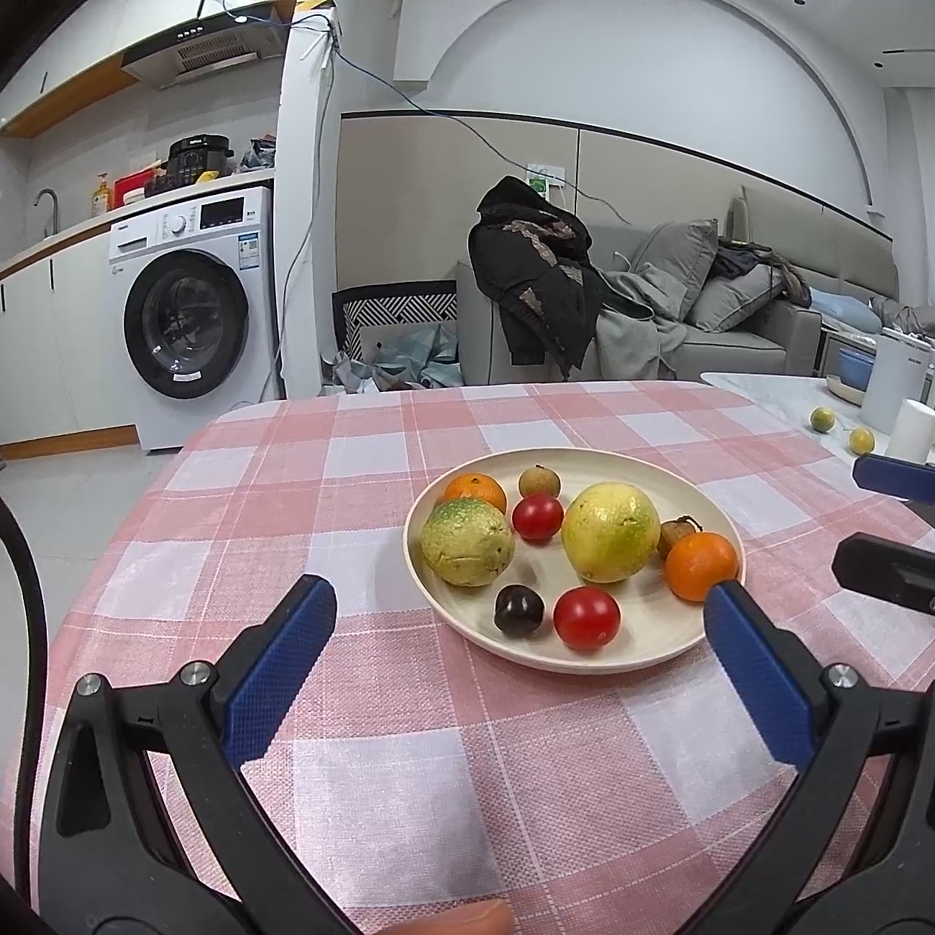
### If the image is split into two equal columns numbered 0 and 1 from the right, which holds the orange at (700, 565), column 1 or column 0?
column 0

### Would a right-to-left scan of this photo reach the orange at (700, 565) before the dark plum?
yes

